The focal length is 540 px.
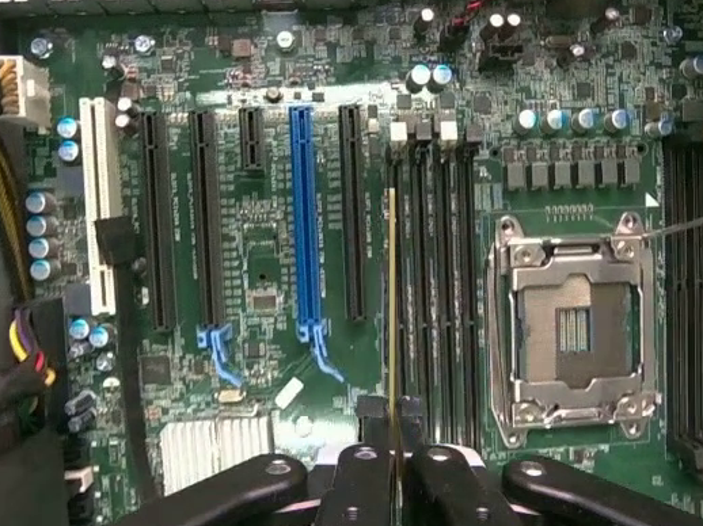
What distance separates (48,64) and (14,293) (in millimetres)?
96

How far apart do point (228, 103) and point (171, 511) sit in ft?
0.575

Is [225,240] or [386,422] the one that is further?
[225,240]

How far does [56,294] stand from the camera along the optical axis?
0.733ft

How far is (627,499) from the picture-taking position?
9.0cm

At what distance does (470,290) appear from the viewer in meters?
0.232

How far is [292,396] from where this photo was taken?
0.761 ft

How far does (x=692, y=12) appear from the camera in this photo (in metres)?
0.231

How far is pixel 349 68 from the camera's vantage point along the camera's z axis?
0.225 m

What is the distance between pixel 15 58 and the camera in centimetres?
19.5

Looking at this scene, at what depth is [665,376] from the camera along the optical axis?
0.241 m

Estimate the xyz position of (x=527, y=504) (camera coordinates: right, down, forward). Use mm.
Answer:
(32, 44, 97)

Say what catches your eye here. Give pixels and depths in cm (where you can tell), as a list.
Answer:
- green board (196, 68): 22.1 cm
- socket (573, 324): 23.5 cm
- ram (392, 296)

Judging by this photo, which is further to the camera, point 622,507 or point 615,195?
point 615,195

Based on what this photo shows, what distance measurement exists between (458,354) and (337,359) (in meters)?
0.052

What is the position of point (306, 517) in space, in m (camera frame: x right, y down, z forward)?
(-0.008, 0.045, 0.096)

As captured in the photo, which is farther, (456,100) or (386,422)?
(456,100)

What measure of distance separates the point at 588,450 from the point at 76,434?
0.739ft
